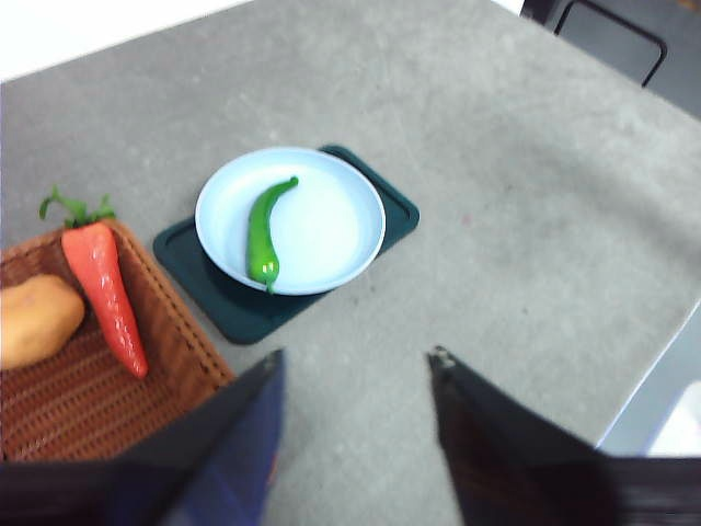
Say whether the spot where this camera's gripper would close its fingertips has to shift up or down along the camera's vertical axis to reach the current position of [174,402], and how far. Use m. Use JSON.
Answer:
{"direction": "down", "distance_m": 0.091}

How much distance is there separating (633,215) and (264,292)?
474 millimetres

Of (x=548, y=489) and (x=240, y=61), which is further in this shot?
(x=240, y=61)

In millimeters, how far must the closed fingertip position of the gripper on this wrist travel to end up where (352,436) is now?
322

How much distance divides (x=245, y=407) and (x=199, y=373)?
1.059 feet

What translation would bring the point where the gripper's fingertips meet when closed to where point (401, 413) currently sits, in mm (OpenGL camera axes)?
(39, -108, -314)

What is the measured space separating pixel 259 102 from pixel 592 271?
1.558ft

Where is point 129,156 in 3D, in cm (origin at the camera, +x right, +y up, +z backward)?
(-27.0, 12.7, -59.0)

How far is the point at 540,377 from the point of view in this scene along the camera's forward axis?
1.594ft

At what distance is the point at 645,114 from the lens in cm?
76.9

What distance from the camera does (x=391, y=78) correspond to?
2.450ft

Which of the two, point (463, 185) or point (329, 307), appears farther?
point (463, 185)

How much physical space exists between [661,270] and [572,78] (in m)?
0.374

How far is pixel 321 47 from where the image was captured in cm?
77.0

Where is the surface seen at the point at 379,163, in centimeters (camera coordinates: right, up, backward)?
(2.7, 12.8, -63.6)

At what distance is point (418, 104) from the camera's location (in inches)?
28.22

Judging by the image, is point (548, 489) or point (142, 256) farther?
point (142, 256)

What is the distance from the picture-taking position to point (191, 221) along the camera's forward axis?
0.540 metres

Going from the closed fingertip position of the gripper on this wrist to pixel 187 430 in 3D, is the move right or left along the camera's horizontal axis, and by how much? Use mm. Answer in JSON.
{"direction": "left", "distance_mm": 30}

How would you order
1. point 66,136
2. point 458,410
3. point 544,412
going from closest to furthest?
point 458,410, point 544,412, point 66,136

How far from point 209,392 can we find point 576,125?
0.630m

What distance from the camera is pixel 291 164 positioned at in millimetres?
599

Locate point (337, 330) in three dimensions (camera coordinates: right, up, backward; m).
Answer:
(-0.020, -0.066, -0.487)

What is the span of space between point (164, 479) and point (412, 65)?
790 millimetres

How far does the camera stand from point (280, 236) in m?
0.546

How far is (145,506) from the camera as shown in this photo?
6.2 centimetres

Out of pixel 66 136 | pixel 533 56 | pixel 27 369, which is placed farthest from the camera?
pixel 533 56
